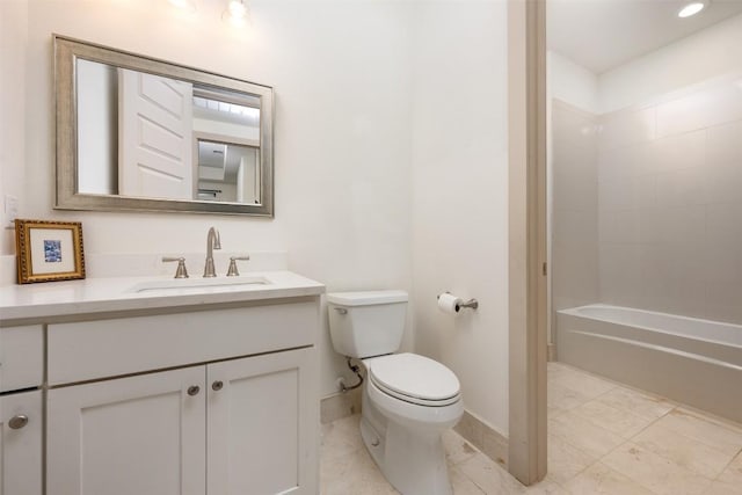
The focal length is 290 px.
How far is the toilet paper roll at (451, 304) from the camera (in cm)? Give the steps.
Edge pixels: (437, 302), (462, 302)
Physical span ≈ 12.3 cm
Span in the image = 462 − 437 = 25 px
Distance = focal length × physical span / span in the image = 290 × 12.3 / 25 = 142.7 cm
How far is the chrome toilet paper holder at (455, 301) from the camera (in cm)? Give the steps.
Edge pixels: (436, 297), (478, 308)
Physical span ≈ 20.7 cm
Span in the image = √((478 − 436)² + (308 − 297)²) = 43 px
Distance = focal length × physical span / span in the image = 290 × 20.7 / 43 = 139.6 cm
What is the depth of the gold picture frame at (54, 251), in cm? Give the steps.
Edge pixels: (15, 251), (84, 251)
Physical span ≈ 24.3 cm
Span in the image = 84 − 15 = 69 px
Distance = focal length × physical span / span in the image = 290 × 24.3 / 69 = 102.1 cm
